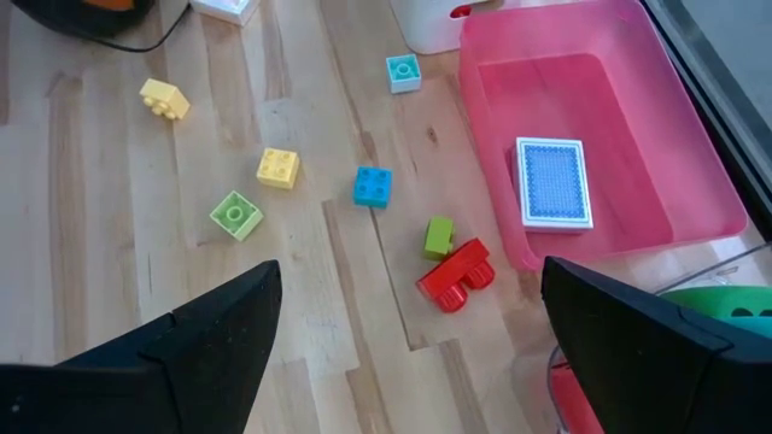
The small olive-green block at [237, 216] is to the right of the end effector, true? no
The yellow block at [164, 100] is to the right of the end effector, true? no
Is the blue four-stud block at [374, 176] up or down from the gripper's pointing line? down
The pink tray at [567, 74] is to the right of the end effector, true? yes
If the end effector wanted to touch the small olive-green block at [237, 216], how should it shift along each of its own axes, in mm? 146 to the left, 73 down, 239 forward
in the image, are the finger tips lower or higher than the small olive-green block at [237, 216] lower
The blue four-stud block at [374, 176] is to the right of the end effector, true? no
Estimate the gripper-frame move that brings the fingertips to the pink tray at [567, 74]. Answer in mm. 193 to the right, 48 up, 368 forward
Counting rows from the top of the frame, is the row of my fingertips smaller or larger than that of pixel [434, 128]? larger
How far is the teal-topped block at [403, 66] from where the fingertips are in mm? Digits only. 348
